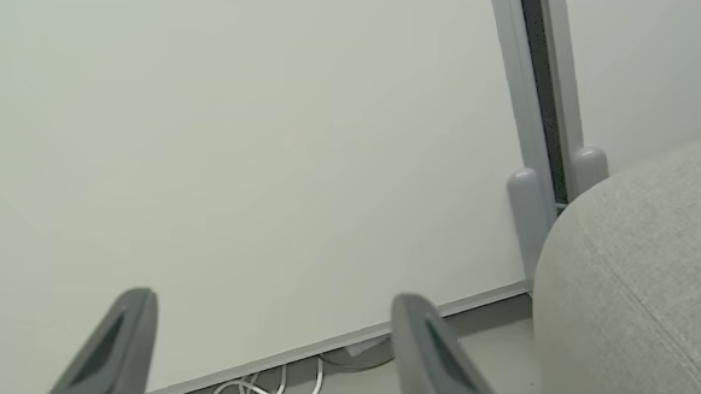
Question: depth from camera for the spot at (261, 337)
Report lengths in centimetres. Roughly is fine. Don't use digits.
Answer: Eighty-three centimetres.

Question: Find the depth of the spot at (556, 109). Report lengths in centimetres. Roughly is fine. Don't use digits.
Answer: Seventy-six centimetres.

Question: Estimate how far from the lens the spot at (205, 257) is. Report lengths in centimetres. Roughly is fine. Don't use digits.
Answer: Seventy-seven centimetres.

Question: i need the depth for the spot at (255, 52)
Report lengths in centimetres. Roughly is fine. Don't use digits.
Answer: Sixty-nine centimetres.

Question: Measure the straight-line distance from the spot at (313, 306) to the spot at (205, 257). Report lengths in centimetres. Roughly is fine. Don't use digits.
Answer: Seventeen centimetres.

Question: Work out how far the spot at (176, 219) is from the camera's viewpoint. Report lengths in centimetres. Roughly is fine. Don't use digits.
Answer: Seventy-five centimetres.

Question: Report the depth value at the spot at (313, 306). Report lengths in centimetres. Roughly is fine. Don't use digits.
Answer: Eighty-two centimetres.

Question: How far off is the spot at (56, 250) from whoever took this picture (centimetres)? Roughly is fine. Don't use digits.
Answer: Seventy-five centimetres.

